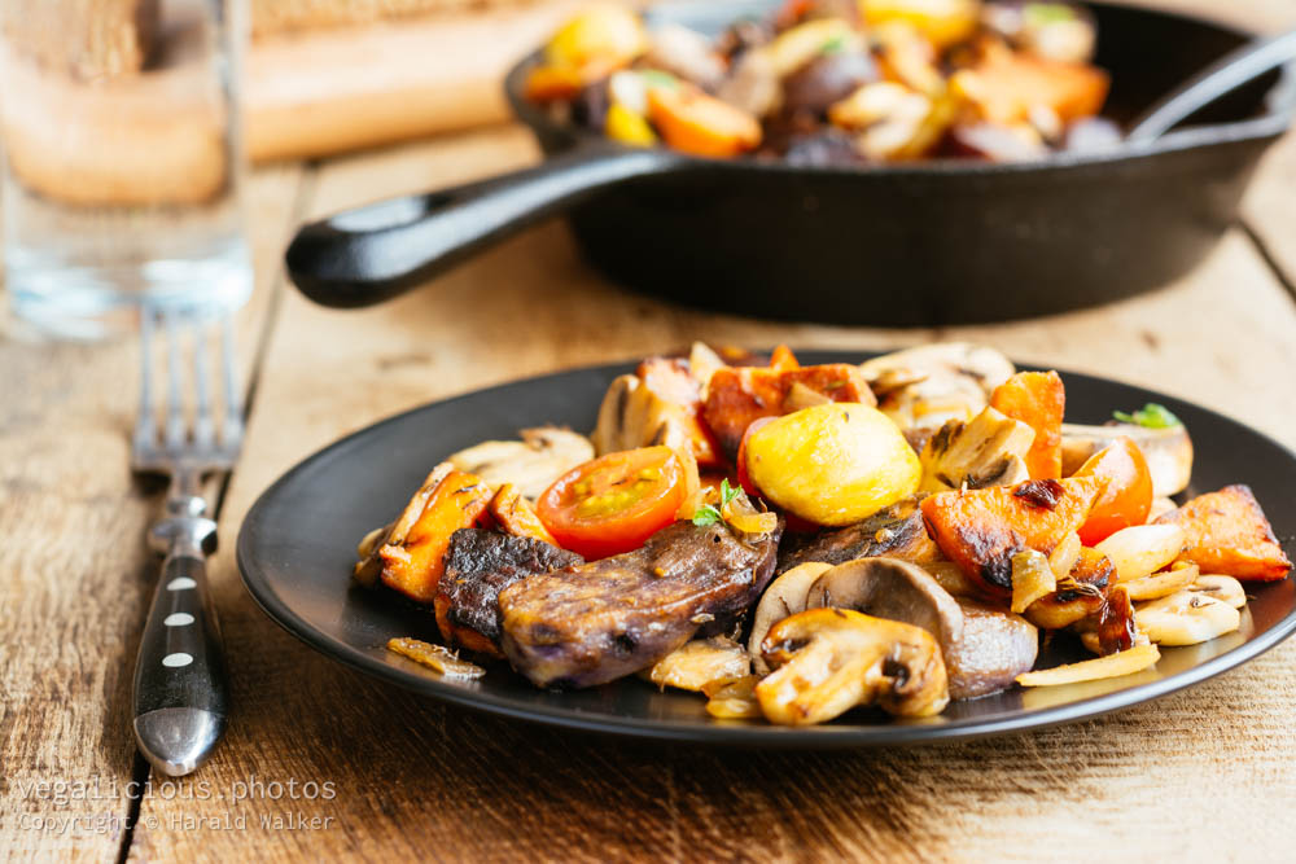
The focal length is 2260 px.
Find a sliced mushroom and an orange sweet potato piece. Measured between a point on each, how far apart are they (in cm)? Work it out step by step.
Sliced mushroom: pixel (938, 618), depth: about 44.2 cm
Orange sweet potato piece: pixel (1006, 525), depth: about 46.4 cm
Offset in the image plane: about 2.4 cm
Depth offset = 46.4 - 44.2 = 2.2 cm
Distance = sqrt(offset in the image plane^2 + depth offset^2) = sqrt(2.4^2 + 2.2^2) = 3.3 cm
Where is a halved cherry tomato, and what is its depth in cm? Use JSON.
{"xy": [614, 500], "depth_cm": 48.8}
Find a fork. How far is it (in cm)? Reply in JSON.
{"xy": [185, 548], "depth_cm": 54.5}
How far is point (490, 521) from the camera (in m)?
0.494
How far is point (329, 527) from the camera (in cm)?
52.1
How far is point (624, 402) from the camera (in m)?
0.536
